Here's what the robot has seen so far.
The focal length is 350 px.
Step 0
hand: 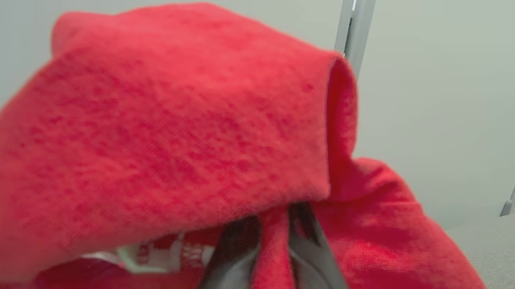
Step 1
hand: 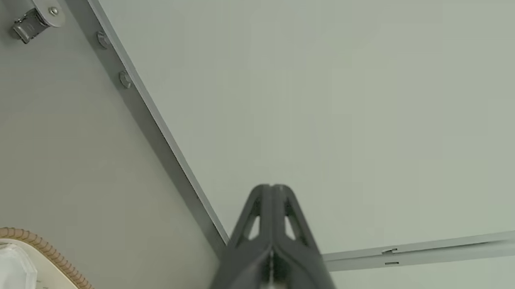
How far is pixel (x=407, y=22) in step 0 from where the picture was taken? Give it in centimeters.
78.5
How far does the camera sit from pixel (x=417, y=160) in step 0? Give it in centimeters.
95.2
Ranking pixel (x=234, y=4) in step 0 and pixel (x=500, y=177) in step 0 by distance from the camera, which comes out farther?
pixel (x=500, y=177) in step 0
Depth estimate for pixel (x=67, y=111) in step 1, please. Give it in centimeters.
61.6
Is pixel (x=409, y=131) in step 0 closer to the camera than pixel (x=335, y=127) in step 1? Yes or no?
no
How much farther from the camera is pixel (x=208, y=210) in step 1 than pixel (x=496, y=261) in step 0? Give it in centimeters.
30.0
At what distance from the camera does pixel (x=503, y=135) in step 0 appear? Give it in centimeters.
113.5
